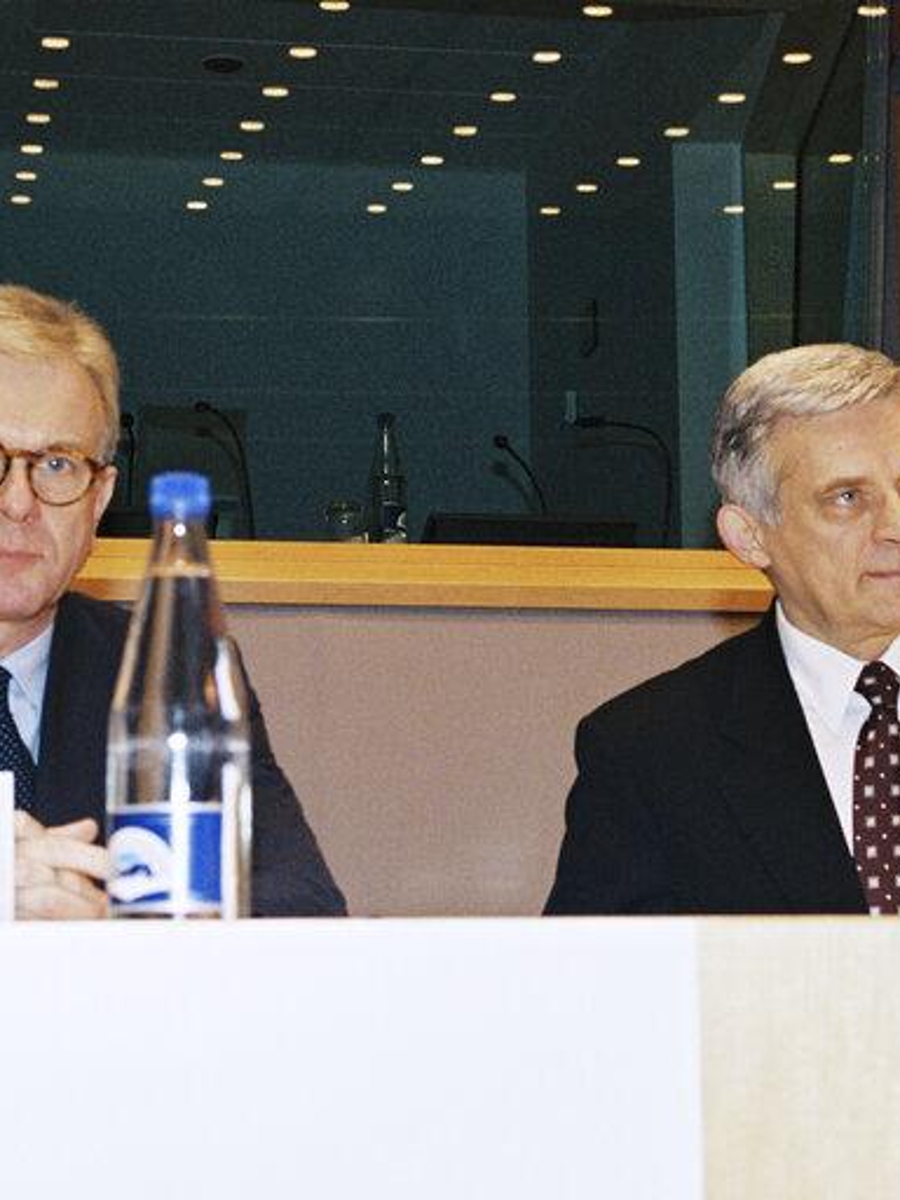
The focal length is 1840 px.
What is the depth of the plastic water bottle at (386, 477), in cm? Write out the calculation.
Edges: (389, 412), (388, 542)
Physical size across the view: about 29.7 cm
Size in pixels = sqrt((389 - 388)^2 + (542 - 412)^2) = 130 px
Distance from the camera = focal length * physical size / size in pixels = 1840 * 29.7 / 130 = 420.4 cm
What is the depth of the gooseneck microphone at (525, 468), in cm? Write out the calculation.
Edges: (495, 434), (548, 510)
Physical size across the view: about 21.2 cm
Size in pixels = sqrt((548 - 495)^2 + (510 - 434)^2) = 93 px
Distance from the camera = focal length * physical size / size in pixels = 1840 * 21.2 / 93 = 419.4 cm
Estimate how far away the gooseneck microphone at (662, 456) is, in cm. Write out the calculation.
Edges: (575, 414), (673, 540)
Physical size across the view: about 34.8 cm
Size in pixels = sqrt((673 - 575)^2 + (540 - 414)^2) = 160 px
Distance from the camera = focal length * physical size / size in pixels = 1840 * 34.8 / 160 = 400.2 cm
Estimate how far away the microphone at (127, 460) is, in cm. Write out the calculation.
Edges: (125, 410), (125, 509)
Physical size across the view: about 22.4 cm
Size in pixels = 509 - 410 = 99 px
Distance from the camera = focal length * physical size / size in pixels = 1840 * 22.4 / 99 = 416.3 cm
